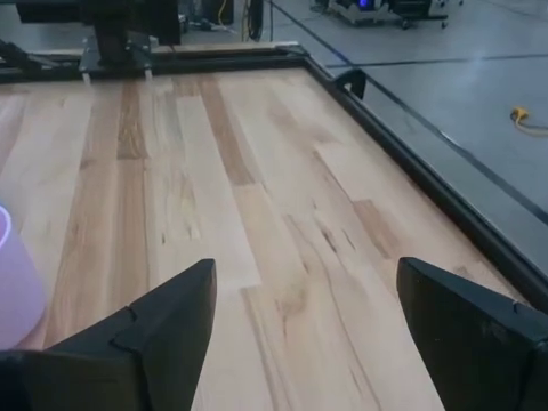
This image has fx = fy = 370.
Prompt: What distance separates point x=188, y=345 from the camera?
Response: Roughly 8.1 cm from the viewpoint.

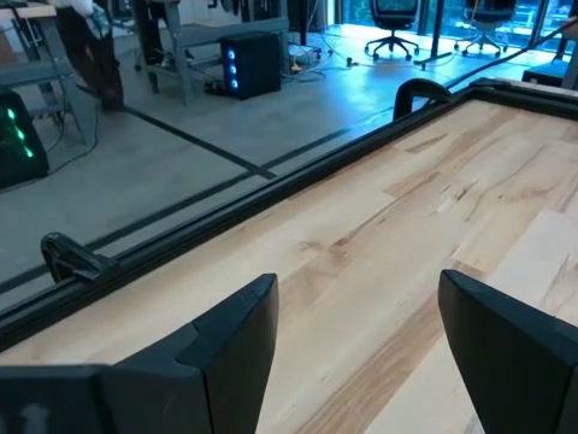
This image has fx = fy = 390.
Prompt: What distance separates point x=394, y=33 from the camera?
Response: Roughly 470.8 cm from the viewpoint.

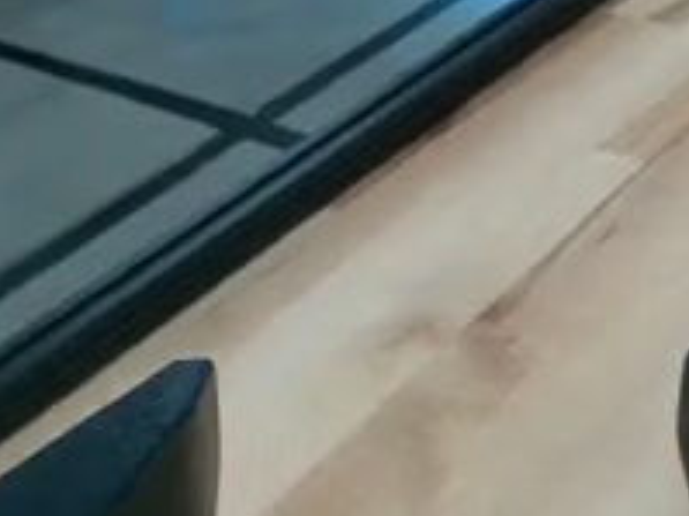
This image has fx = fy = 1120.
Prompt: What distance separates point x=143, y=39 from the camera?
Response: Roughly 279.0 cm from the viewpoint.

